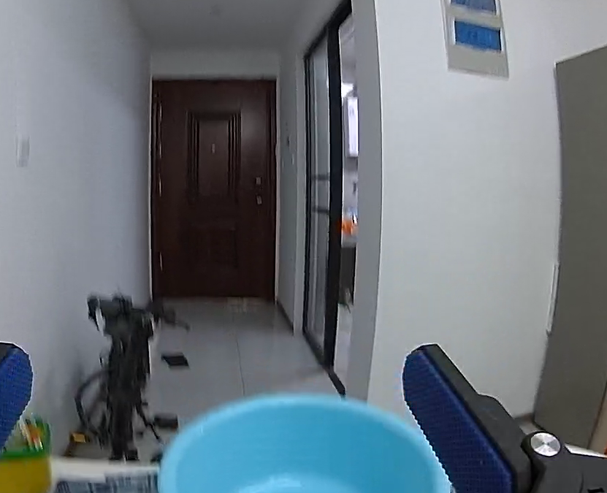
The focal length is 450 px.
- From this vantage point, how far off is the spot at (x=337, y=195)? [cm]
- 271.8 centimeters
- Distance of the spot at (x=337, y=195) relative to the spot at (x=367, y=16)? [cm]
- 120.7 centimeters
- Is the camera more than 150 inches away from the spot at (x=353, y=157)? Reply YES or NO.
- NO
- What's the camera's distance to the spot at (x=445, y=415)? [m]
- 0.092 meters
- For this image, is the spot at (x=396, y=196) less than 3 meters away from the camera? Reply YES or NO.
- YES
